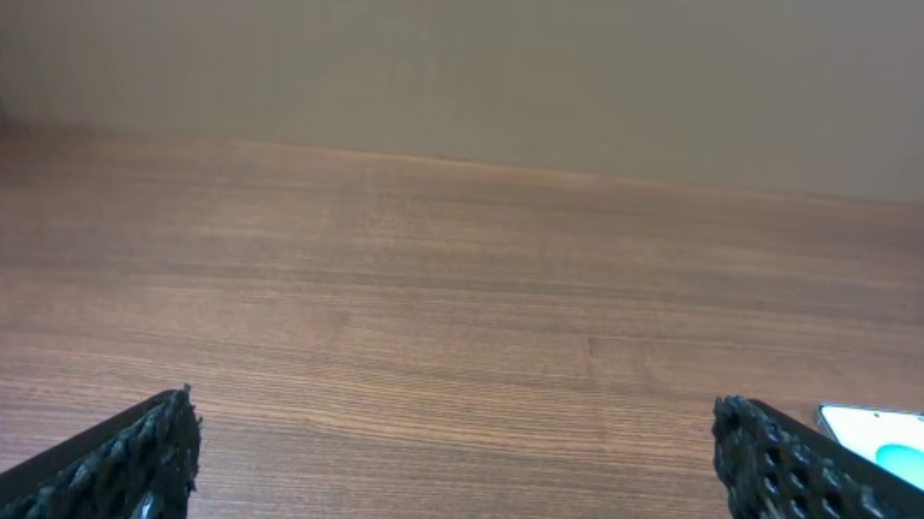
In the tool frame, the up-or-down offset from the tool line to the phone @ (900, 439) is 17.7 centimeters down.
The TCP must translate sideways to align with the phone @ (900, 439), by 24.9 centimeters right.
